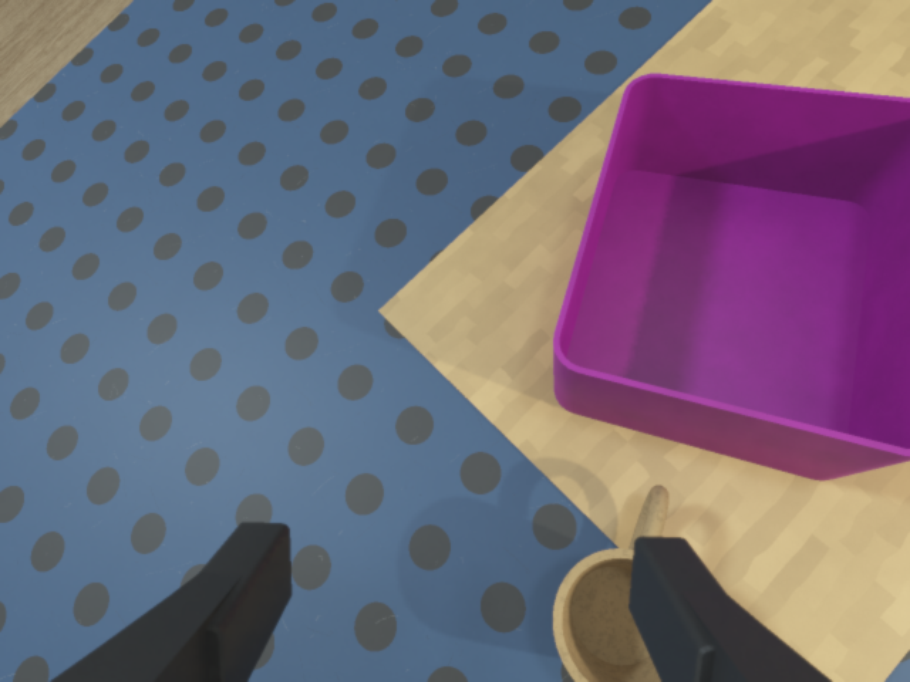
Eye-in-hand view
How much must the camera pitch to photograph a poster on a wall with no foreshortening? 67°
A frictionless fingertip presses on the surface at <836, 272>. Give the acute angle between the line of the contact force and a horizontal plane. 90°
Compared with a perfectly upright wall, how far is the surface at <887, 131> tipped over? 0°
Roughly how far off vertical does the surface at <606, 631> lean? 90°
